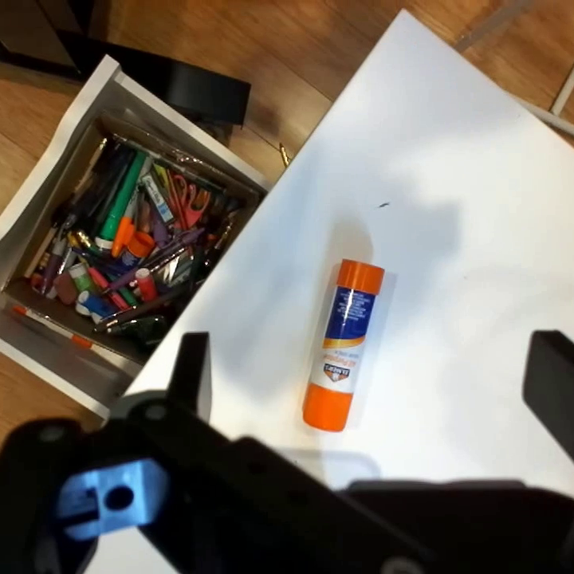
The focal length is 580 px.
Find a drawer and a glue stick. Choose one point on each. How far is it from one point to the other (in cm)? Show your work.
Drawer: pixel (92, 373), depth ≈ 73.4 cm
Glue stick: pixel (340, 357), depth ≈ 35.4 cm
Offset in the image plane ≈ 26.5 cm
Depth offset = 73.4 - 35.4 = 38.0 cm
Distance = sqrt(offset in the image plane^2 + depth offset^2) = sqrt(26.5^2 + 38.0^2) = 46.3 cm
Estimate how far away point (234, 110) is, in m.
0.981
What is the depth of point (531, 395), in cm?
15.7
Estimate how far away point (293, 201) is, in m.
0.368
